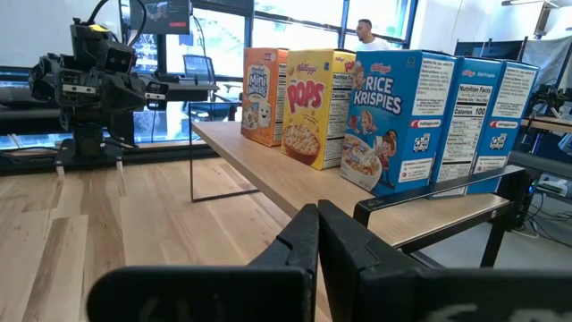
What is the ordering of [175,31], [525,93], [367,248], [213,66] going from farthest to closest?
[213,66], [175,31], [525,93], [367,248]

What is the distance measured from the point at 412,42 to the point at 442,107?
555.7 centimetres

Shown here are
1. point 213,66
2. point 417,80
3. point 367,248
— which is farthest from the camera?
point 213,66

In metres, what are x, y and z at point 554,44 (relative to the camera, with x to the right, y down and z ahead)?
(2.721, -1.212, 2.954)

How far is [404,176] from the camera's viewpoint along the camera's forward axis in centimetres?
23.2

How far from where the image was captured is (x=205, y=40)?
366.0 cm

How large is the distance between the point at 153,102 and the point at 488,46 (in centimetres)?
440.4

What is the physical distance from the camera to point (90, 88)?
0.490 meters

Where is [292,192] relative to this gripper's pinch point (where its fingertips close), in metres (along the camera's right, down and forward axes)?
(-0.009, 0.008, 0.141)

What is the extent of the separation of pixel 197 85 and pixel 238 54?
2.973m

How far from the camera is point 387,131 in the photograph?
23.3cm

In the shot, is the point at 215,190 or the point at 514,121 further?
the point at 215,190

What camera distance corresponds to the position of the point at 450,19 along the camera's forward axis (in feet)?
14.744

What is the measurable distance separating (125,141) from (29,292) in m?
0.523

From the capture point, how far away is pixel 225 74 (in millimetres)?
3910

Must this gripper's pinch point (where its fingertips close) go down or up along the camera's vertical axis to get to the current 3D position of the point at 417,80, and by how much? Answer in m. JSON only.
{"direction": "up", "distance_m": 0.077}

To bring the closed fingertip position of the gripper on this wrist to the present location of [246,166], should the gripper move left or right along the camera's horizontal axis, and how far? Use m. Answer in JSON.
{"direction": "left", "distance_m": 0.057}

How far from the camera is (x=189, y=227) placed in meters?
0.450

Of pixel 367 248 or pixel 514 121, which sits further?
pixel 514 121

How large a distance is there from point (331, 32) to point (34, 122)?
446.9 cm

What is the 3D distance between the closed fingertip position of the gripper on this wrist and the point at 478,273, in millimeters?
76

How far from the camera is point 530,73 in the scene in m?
0.269

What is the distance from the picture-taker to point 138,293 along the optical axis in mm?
35

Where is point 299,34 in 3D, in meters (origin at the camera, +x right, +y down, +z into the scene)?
(0.137, -1.915, 4.331)

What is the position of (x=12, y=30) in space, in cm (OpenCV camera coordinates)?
(-223.3, -105.0, 230.5)

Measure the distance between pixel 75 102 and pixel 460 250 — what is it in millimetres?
2141

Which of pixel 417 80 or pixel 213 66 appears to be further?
pixel 213 66
